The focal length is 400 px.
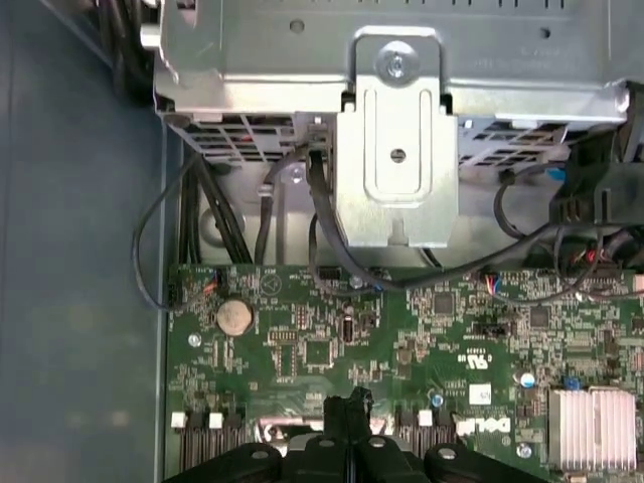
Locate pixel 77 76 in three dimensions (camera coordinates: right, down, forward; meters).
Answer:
(-0.093, -0.065, 0.151)

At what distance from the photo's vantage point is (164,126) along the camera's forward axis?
23.1 cm

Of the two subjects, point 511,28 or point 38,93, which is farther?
point 511,28

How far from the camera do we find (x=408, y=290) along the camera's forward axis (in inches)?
9.43

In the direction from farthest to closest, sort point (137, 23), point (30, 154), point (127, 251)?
point (127, 251) > point (137, 23) > point (30, 154)

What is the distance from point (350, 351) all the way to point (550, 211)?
0.132 meters

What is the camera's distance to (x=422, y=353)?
0.781 feet

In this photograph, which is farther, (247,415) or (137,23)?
(247,415)

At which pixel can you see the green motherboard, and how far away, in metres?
(322, 341), 0.238 metres

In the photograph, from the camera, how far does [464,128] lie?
0.173 metres

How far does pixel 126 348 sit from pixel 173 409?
0.062 m

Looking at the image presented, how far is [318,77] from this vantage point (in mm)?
160

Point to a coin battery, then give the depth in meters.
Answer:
(235, 315), 0.231 meters

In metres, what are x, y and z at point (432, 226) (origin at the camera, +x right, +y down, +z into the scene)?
(0.044, -0.008, 0.158)

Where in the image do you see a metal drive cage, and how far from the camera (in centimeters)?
(396,152), 16.1 centimeters

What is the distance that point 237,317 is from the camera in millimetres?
231

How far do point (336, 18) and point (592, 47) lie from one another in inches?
4.14

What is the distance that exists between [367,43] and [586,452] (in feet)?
0.831

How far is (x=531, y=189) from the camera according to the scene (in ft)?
0.846

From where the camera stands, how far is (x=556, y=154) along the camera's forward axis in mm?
213
